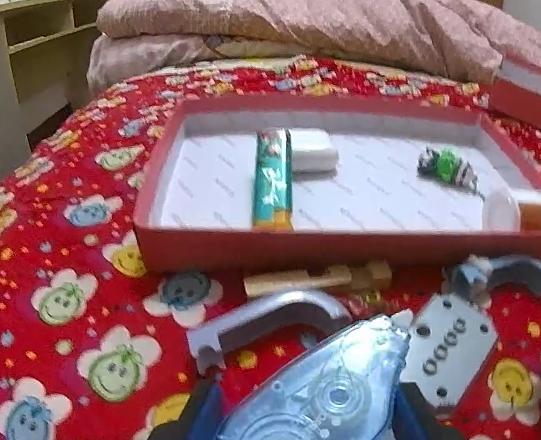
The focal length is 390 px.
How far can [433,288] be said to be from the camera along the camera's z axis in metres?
0.196

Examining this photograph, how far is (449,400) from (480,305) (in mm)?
71

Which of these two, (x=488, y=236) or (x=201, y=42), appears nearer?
(x=488, y=236)

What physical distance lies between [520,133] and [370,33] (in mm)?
452

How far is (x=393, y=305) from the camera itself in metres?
0.187

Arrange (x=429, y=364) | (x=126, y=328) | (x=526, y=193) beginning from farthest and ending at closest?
(x=526, y=193), (x=126, y=328), (x=429, y=364)

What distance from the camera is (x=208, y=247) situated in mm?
189

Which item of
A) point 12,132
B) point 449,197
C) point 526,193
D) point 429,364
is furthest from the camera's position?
point 12,132

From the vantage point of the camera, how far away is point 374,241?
18.8 cm

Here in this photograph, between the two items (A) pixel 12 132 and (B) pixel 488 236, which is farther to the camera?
(A) pixel 12 132

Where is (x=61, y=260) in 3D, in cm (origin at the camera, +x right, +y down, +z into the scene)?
(-12.9, 1.9, 21.0)

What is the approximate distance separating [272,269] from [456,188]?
0.166 m

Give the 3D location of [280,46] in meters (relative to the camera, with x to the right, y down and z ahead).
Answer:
(0.013, -0.367, 0.749)

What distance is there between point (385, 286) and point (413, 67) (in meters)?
0.715

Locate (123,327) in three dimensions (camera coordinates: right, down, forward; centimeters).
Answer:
(-7.5, 5.1, 17.6)

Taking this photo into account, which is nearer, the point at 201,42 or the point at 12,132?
the point at 201,42

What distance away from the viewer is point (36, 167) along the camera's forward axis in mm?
320

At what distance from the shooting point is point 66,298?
0.624 ft

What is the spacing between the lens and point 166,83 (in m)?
0.539

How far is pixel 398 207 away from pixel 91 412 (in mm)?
219

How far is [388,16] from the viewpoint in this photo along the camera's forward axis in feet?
2.383

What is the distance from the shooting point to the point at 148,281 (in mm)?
201

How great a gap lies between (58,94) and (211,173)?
2076mm
